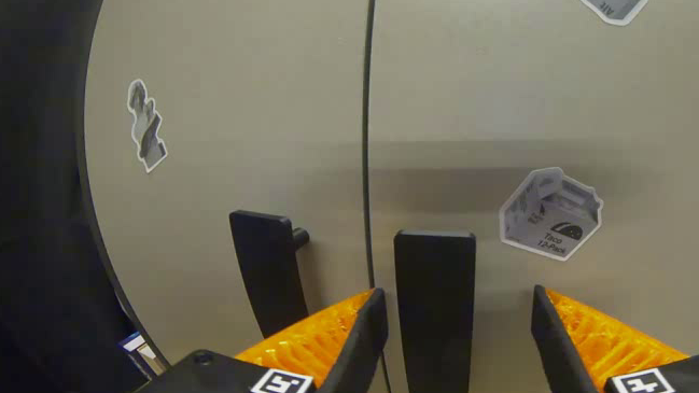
[request] Which is the more faraway one, the surface at (x=236, y=4) or the surface at (x=631, y=332)?
[reply] surface at (x=236, y=4)
[request] Quick one: depth of the surface at (x=612, y=57)? (Unit: meters) Digits only.
[reply] 0.102
[request] Quick one: the surface at (x=316, y=310) nearer the lens than the surface at (x=289, y=135)? (Y/N)
[reply] N
[request] So how far is the surface at (x=316, y=310) from the surface at (x=522, y=321)? (Unit: meters) Digits only.
[reply] 0.111
[request] i need the depth for the surface at (x=359, y=198)
(Unit: meters) Digits only.
[reply] 0.158
[request] What's the range from the camera to the surface at (x=522, y=321)? (Unit: meters) Digits only.
[reply] 0.151
[request] need distance the surface at (x=612, y=57) to the surface at (x=236, y=4)
(Unit: meters) Digits only.
[reply] 0.191
